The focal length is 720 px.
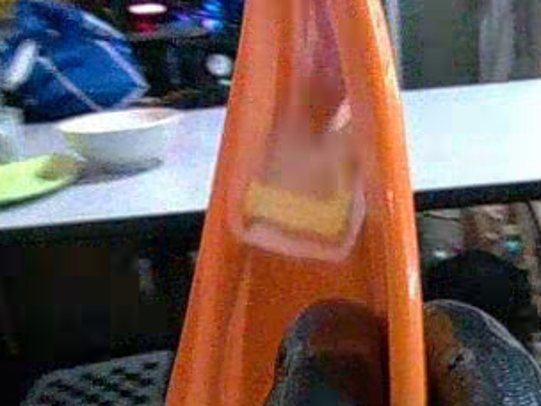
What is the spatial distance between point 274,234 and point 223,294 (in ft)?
0.12

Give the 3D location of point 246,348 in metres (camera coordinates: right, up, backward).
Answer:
(-0.007, -0.041, -0.201)

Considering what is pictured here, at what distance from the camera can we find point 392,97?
3.30 inches

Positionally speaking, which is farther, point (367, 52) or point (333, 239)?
point (333, 239)

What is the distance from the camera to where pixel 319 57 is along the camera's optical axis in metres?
0.15

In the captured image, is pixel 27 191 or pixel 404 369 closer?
pixel 404 369

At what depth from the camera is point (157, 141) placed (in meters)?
0.93

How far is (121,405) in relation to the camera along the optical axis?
121.4cm

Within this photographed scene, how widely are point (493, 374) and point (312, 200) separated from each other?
0.09 meters

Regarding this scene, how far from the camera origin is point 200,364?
21.6 centimetres

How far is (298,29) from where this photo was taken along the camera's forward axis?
0.16 meters

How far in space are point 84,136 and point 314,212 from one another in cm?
78.6

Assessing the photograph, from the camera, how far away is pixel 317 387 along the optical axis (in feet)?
0.23

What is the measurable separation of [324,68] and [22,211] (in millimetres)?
727

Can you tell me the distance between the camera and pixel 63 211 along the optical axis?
80.0cm

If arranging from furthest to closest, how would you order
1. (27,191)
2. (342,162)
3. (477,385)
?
(27,191), (342,162), (477,385)

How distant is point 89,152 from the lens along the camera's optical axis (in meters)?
0.92

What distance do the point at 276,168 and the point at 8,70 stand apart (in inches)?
54.83

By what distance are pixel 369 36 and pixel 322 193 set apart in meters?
0.07

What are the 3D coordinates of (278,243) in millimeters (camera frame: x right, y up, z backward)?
(2, -10, -181)

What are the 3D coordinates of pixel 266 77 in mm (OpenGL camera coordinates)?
(-1, 30, -178)

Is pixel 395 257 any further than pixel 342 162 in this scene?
No

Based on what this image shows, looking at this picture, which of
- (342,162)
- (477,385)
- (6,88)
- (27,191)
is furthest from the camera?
(6,88)
